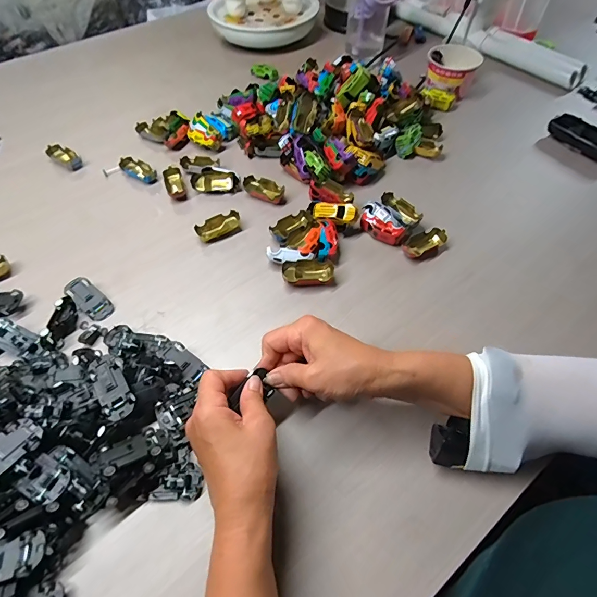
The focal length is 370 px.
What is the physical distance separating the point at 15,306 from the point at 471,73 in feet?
2.58

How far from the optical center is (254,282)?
0.49m

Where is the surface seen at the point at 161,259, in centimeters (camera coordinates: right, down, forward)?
(-18.8, -5.4, 51.3)

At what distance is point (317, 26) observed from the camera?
88.0 centimetres

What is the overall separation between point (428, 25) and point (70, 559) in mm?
1093

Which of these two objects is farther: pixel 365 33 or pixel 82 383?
pixel 365 33

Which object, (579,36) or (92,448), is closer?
(92,448)

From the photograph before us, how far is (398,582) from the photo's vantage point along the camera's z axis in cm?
30.9

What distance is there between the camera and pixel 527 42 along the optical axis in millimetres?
713

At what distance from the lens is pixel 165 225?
0.55m

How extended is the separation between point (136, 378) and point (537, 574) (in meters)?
0.35

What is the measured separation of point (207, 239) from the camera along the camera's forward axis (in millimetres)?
522

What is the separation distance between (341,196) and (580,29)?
0.69m

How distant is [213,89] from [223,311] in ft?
1.81

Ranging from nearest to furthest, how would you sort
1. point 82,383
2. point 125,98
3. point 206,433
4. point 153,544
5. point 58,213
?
1. point 206,433
2. point 153,544
3. point 82,383
4. point 58,213
5. point 125,98

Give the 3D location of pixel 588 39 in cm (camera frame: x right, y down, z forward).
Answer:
(59.2, -52.7, 76.1)

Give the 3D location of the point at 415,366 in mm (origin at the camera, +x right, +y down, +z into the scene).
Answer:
(99, 57, 315)

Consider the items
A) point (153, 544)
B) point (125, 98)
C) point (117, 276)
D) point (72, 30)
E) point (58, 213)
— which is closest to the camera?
point (153, 544)

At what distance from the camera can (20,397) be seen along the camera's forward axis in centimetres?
34.6

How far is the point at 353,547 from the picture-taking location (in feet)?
1.05

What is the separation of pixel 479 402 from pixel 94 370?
0.36 metres

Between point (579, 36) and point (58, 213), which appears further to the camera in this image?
point (579, 36)

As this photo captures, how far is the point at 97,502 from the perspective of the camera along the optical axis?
31.4 centimetres
